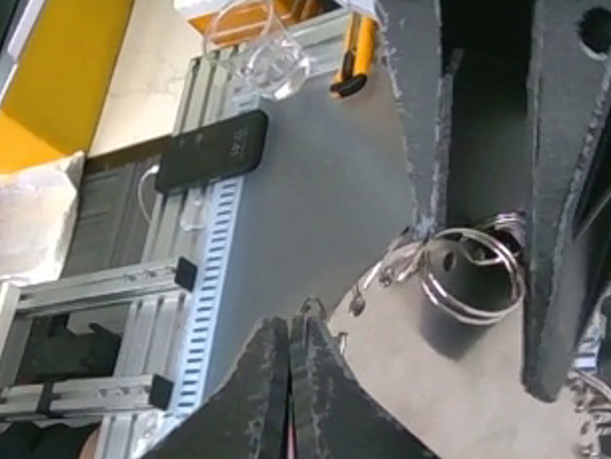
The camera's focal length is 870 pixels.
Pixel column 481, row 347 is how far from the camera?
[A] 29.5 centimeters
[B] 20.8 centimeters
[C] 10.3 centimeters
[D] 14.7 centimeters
B
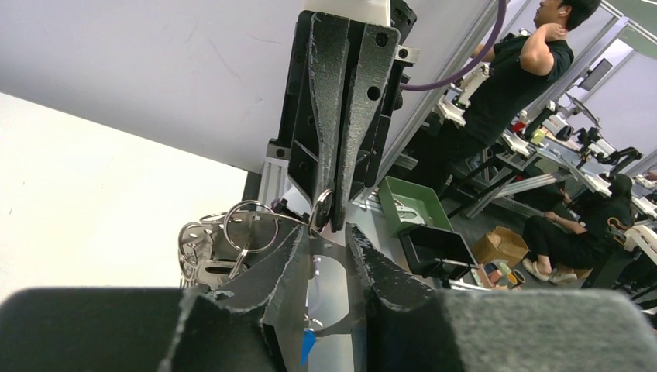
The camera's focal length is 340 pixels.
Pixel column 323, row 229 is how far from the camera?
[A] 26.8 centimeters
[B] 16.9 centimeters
B
